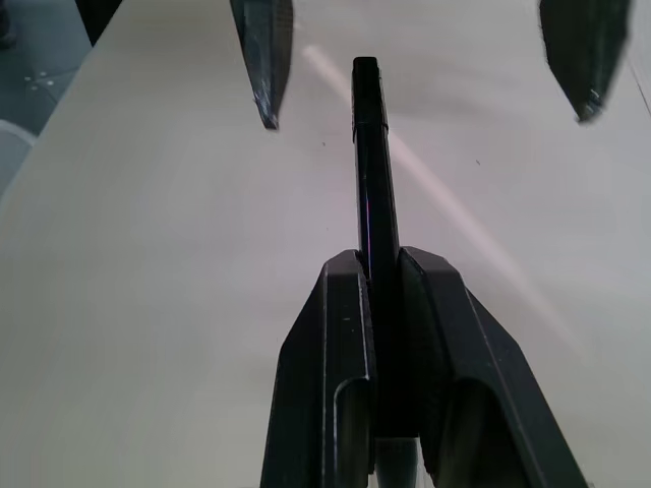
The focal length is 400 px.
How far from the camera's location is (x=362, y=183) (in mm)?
101

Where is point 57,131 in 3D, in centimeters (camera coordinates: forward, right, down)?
(21.8, -14.5, -6.2)

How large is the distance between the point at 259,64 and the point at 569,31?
0.075m

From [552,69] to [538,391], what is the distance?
0.086 m

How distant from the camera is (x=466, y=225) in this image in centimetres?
22.9

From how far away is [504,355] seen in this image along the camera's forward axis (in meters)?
0.060

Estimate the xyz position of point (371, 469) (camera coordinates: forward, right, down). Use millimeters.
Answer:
(68, 9, 39)

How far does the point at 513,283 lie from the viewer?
217mm

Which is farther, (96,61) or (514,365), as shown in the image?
(96,61)

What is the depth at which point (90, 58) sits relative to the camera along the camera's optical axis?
9.73 inches

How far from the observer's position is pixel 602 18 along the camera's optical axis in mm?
88

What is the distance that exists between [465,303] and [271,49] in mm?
72

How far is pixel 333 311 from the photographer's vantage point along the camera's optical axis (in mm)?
67

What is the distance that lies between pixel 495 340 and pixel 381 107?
73 mm

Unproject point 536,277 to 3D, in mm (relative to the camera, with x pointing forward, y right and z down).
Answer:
(221, 120, 19)

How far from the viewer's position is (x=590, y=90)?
3.65 inches

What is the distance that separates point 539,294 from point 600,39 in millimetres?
157

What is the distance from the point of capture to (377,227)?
0.306 ft

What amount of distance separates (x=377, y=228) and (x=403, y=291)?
1.8cm
